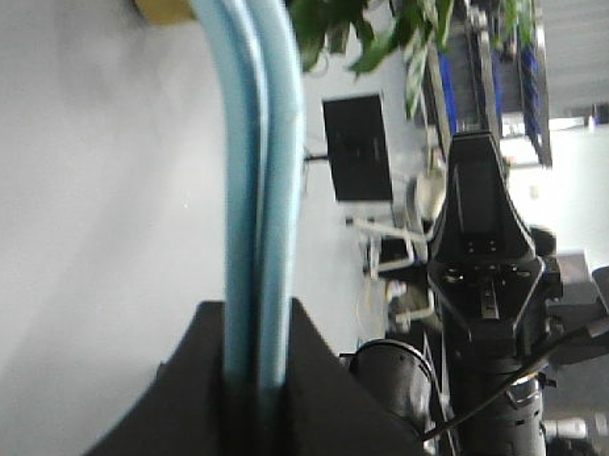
depth order the spot at (238, 350) vs the spot at (23, 192) - farther = the spot at (23, 192)
nearest to cam (the spot at (161, 129)|the spot at (433, 430)) = the spot at (433, 430)
the spot at (272, 5)/the spot at (87, 29) closer to camera = the spot at (272, 5)
true distance the spot at (462, 138) to the spot at (272, 5) = 32 centimeters
distance camera to the spot at (462, 138) = 39 centimeters
the spot at (23, 192)–the spot at (433, 430) distance = 110 centimeters
